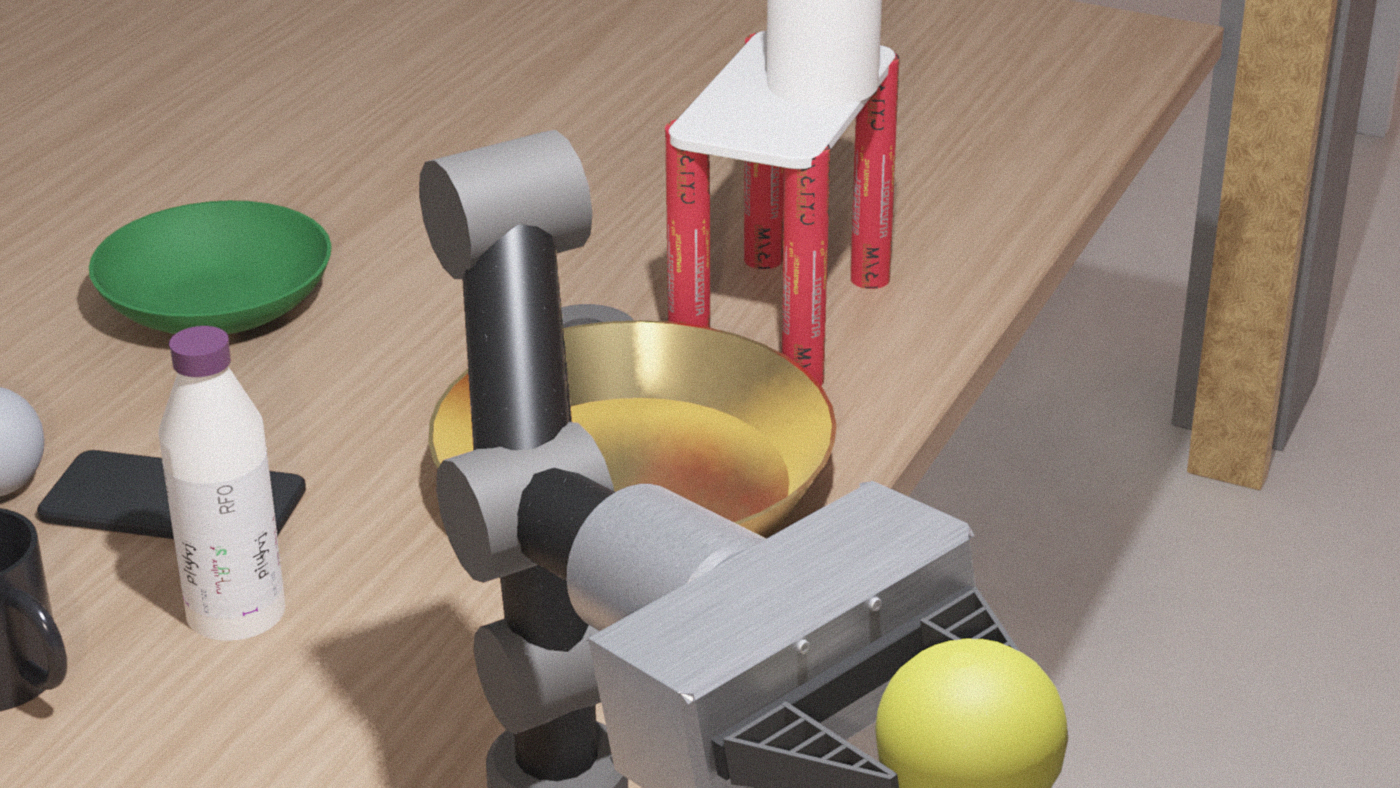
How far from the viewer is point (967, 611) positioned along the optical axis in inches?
33.92

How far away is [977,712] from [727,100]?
784mm

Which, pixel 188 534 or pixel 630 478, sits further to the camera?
pixel 630 478

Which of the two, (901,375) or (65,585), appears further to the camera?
(901,375)

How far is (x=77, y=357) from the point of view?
5.095 ft

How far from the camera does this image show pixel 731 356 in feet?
4.867

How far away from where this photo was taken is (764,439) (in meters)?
1.458

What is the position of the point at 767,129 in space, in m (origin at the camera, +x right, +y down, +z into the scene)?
(0.041, -0.162, 1.455)

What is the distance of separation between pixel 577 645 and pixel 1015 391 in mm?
1962

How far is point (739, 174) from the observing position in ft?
5.806

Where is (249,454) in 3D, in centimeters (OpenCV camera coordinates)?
(-23.7, 3.2, 124.8)

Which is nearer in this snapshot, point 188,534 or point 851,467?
point 188,534

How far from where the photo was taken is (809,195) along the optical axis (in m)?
1.438

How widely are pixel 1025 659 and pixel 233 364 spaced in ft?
2.850

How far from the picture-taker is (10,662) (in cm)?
123.8

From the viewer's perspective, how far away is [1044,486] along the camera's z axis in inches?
111.69

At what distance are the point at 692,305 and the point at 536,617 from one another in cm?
44.7
